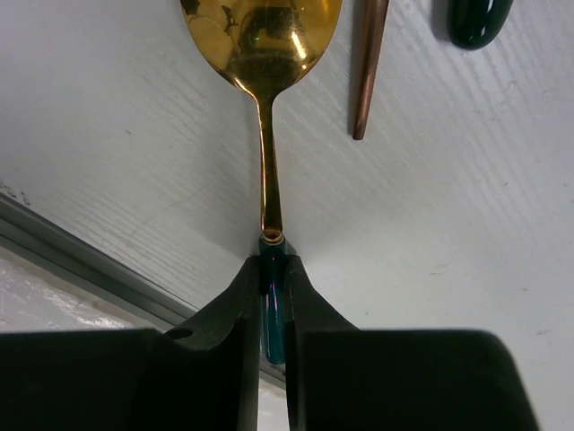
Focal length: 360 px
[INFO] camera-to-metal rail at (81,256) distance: 14 cm.
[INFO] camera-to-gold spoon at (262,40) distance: 9 cm.
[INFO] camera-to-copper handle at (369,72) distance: 10 cm.
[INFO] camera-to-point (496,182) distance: 13 cm.
